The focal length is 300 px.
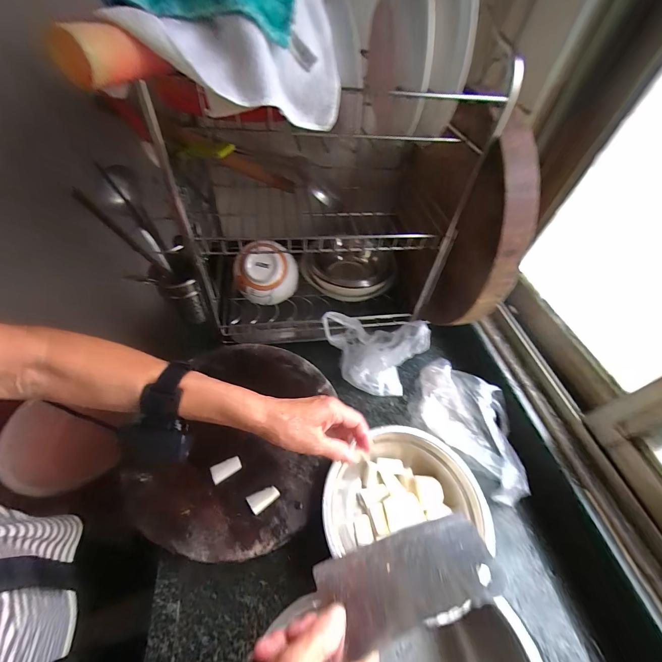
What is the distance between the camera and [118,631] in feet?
2.44

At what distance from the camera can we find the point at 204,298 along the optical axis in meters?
0.50

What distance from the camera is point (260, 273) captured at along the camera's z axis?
0.55 metres

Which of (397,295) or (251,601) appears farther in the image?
(397,295)

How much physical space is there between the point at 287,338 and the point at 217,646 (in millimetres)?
423

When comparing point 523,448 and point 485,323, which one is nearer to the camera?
point 485,323

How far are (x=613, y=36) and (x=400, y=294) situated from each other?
457 millimetres

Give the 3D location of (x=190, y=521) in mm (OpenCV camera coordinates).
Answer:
(-174, 236, 370)

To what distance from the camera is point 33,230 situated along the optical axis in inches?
18.48

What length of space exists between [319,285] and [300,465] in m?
0.32

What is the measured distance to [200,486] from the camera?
396mm

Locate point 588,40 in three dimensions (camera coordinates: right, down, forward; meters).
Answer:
(0.331, -0.373, 0.383)

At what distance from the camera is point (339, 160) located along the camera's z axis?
0.55 meters

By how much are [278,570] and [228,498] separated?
0.11 m

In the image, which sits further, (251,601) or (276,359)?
(276,359)

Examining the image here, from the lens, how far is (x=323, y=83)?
0.29m

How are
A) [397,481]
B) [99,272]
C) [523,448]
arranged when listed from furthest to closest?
[523,448], [99,272], [397,481]

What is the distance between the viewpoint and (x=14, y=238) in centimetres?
46.7

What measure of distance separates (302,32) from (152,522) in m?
0.56

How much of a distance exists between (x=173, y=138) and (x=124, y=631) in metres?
1.12

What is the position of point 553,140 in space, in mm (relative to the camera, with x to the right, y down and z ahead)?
(358, -307, 480)

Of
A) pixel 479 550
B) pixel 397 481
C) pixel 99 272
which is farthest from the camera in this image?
pixel 99 272

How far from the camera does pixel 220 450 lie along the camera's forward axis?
420 millimetres
